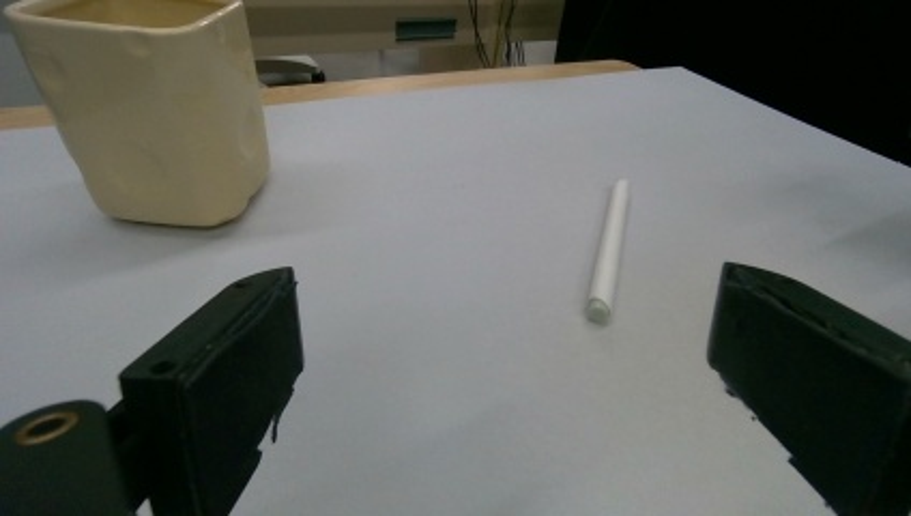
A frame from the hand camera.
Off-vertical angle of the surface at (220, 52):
0 deg
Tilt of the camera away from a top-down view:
50 deg
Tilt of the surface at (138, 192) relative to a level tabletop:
89 deg
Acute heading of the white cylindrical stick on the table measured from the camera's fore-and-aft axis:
16 deg
